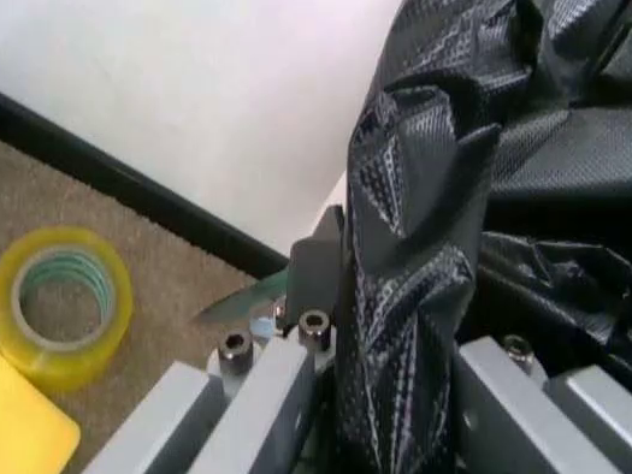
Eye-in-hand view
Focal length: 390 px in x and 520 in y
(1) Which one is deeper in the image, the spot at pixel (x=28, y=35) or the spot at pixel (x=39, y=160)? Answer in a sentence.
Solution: The more distant is the spot at pixel (x=39, y=160).
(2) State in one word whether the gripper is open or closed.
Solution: Open
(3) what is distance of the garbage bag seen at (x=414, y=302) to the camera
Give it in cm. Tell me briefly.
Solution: Roughly 8.3cm.
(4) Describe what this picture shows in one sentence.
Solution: A robot gripper is at a crumpled sheet of shiny black plastic, with a roll of yellow tape and a yellow object on a brown carpet-like surface beside a large white surface with a black edge.
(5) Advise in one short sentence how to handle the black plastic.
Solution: Pinch a gathered fold firmly and lift slowly so it doesn't snag or tear.
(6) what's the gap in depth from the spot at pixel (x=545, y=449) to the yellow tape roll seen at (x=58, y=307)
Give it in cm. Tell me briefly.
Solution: Roughly 33.7cm farther from the camera.
